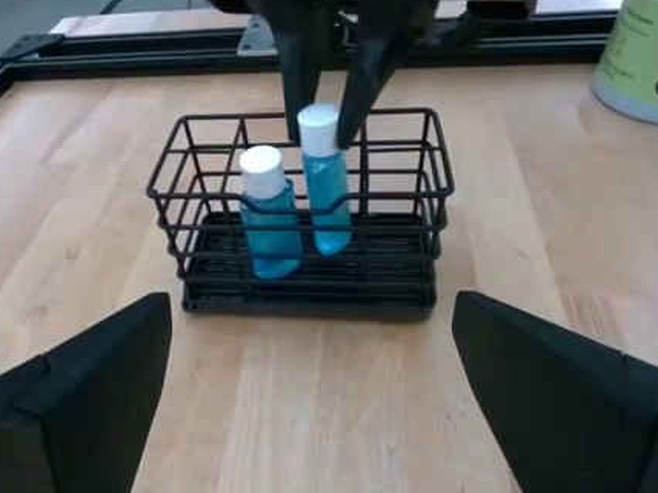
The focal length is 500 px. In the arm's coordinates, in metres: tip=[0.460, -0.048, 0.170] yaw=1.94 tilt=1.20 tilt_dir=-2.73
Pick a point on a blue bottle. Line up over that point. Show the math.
Blue bottle: pixel (268, 188)
Going straight down, the gripper lands: below the image
Error right in the image ≈ -0.015 m
Error up in the image ≈ 0.135 m
Image right, in the arm's axes = (cos(yaw), sin(yaw)) = (cos(1.94), sin(1.94)) = (-0.361, 0.933)
Image up, in the arm's axes = (-sin(yaw), cos(yaw)) = (-0.933, -0.361)
Move = error right × image right + error up × image up = -0.015 × (-0.361, 0.933) + 0.135 × (-0.933, -0.361) = (-0.121, -0.063) m
Target = tip + move = (0.460, -0.048) + (-0.121, -0.063) = (0.339, -0.111) m
Length of the move = √((-0.121)² + (-0.063)²) = 0.136 m
Already lined up (within 0.02 m)? 0.136 ≥ 0.02, so no
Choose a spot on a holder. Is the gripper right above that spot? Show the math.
Holder: pixel (371, 283)
Going straight down, the gripper lands: below the image
Error right in the image ≈ 0.039 m
Error up in the image ≈ 0.132 m
Image right, in the arm's axes = (cos(yaw), sin(yaw)) = (cos(1.94), sin(1.94)) = (-0.361, 0.933)
Image up, in the arm's axes = (-sin(yaw), cos(yaw)) = (-0.933, -0.361)
Move = error right × image right + error up × image up = 0.039 × (-0.361, 0.933) + 0.132 × (-0.933, -0.361) = (-0.137, -0.011) m
Target = tip + move = (0.460, -0.048) + (-0.137, -0.011) = (0.323, -0.059) m
Length of the move = √((-0.137)² + (-0.011)²) = 0.137 m
Lined up (within 0.02 m)? 0.137 ≥ 0.02, so no
